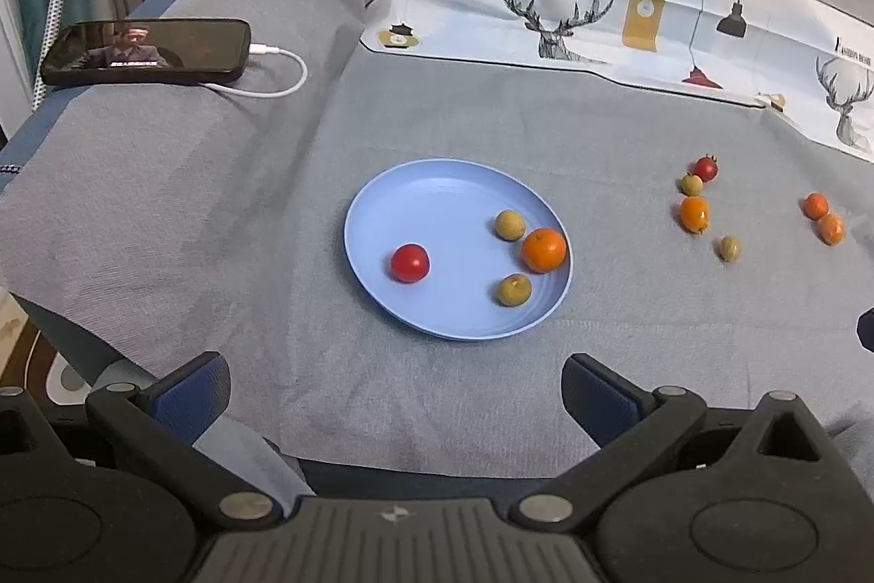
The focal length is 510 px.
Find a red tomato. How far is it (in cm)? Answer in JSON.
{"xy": [411, 259], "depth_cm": 40.1}
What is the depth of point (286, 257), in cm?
40.4
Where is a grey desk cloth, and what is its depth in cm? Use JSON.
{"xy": [167, 219], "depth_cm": 26.9}
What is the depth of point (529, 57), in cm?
67.6
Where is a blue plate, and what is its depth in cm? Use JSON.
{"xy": [438, 204], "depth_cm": 46.6}
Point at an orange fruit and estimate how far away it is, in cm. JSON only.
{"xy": [545, 247], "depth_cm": 41.4}
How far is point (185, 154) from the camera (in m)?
0.293
